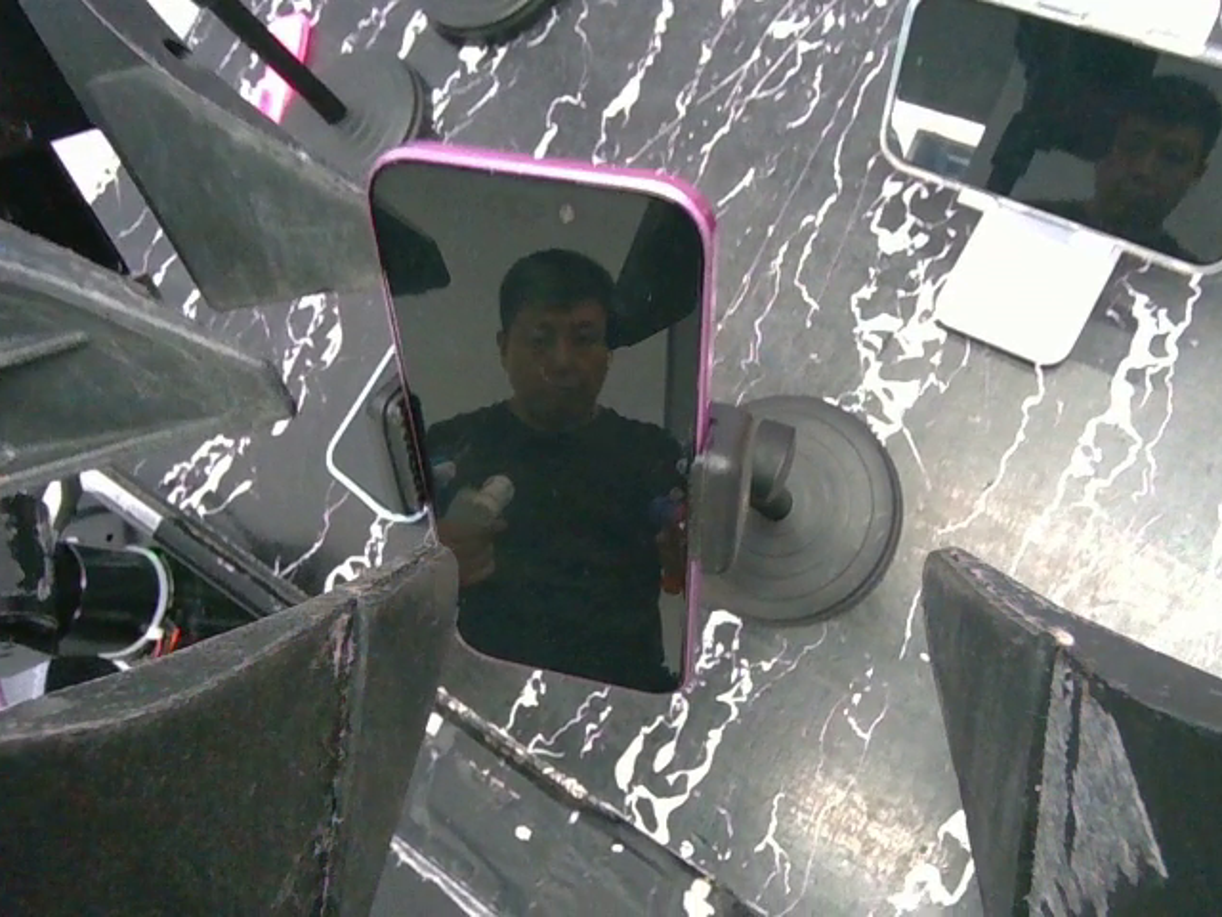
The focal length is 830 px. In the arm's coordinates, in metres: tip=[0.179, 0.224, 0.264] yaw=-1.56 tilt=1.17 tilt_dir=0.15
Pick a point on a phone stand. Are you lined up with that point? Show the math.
Phone stand: pixel (820, 553)
Where the gripper would land if it went straight down: (874, 643)
Error right in the picture: about -0.021 m
Error up in the picture: about 0.040 m
Picture right, in the arm's axes = (cos(yaw), sin(yaw)) = (cos(-1.56), sin(-1.56)) = (0.011, -1.000)
Picture up, in the arm's axes = (-sin(yaw), cos(yaw)) = (1.000, 0.011)
Move = error right * picture right + error up * picture up = -0.021 * (0.011, -1.000) + 0.040 * (1.000, 0.011) = (0.040, 0.021) m
Goal = tip + move = (0.179, 0.224) + (0.040, 0.021) = (0.219, 0.245) m
Length of the move = sqrt(0.040^2 + 0.021^2) = 0.045 m
Lined up (within 0.02 m)? 0.045 >= 0.02, so no
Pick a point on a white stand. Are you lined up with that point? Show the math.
White stand: pixel (1028, 277)
Where the gripper would land if it went straight down: (874, 643)
Error right in the picture: about 0.083 m
Error up in the picture: about 0.166 m
Picture right, in the arm's axes = (cos(yaw), sin(yaw)) = (cos(-1.56), sin(-1.56)) = (0.011, -1.000)
Picture up, in the arm's axes = (-sin(yaw), cos(yaw)) = (1.000, 0.011)
Move = error right * picture right + error up * picture up = 0.083 * (0.011, -1.000) + 0.166 * (1.000, 0.011) = (0.167, -0.081) m
Goal = tip + move = (0.179, 0.224) + (0.167, -0.081) = (0.346, 0.143) m
Length of the move = sqrt(0.167^2 + (-0.081)^2) = 0.186 m
Lined up (within 0.02 m)? 0.186 >= 0.02, so no
